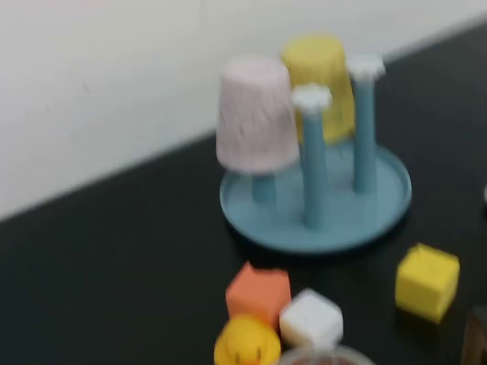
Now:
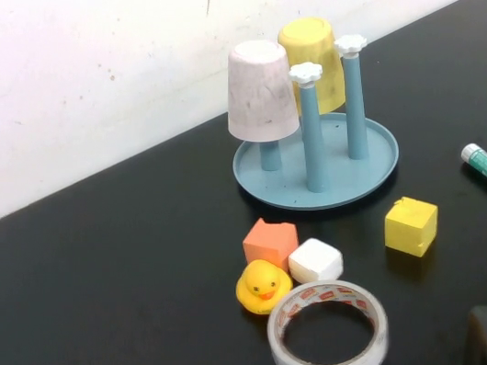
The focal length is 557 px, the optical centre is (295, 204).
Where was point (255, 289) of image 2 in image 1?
[237, 357]
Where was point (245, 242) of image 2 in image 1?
[228, 295]
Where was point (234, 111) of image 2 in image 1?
[225, 137]
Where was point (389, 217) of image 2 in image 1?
[402, 272]
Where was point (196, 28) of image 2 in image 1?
[186, 35]
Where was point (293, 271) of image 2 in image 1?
[284, 333]
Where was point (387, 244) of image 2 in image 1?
[398, 304]
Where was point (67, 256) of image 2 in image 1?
[18, 296]
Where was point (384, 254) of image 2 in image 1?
[393, 314]
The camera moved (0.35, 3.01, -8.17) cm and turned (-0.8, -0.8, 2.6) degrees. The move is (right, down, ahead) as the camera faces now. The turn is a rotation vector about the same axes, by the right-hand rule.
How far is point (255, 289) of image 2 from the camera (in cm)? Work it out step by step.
Match in image 1: (237, 357)
Lens distortion: small
Without the rotation = (237, 357) rotated by (0.8, 0.8, -2.6) degrees = (252, 351)
Parallax in y = 351 − 289 = 62 px
Pixels from centre = 351 − 204 = 147 px
Depth = (focal length × move down − pixels from centre × move ahead) / parallax = (557 × 3.01 − 147 × (-8.17)) / 62 = (1676.57 − (-1200.99)) / 62 = 2877.56 / 62 = 46.4 cm
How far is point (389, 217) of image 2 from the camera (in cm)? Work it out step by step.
Match in image 1: (402, 272)
Lens distortion: small
Without the rotation = (402, 272) rotated by (0.8, 0.8, -2.6) degrees = (413, 259)
Parallax in y = 259 − 217 = 42 px
Pixels from centre = 259 − 204 = 55 px
Depth = (focal length × move down − pixels from centre × move ahead) / parallax = (557 × 3.01 − 55 × (-8.17)) / 42 = (1676.57 − (-449.35)) / 42 = 2125.92 / 42 = 50.6 cm
